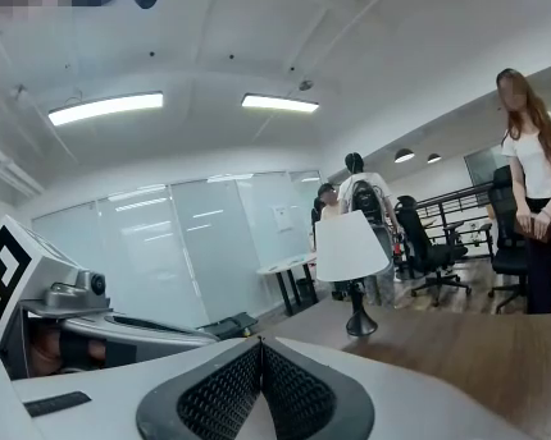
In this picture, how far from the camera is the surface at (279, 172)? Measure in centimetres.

370.6 centimetres

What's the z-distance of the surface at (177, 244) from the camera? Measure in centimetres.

252.8 centimetres

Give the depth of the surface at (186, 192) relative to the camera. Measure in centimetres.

275.9 centimetres

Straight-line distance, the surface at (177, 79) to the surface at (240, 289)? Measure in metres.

3.191 metres

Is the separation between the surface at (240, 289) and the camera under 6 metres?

yes

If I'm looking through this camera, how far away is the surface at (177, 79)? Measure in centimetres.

219.7 centimetres

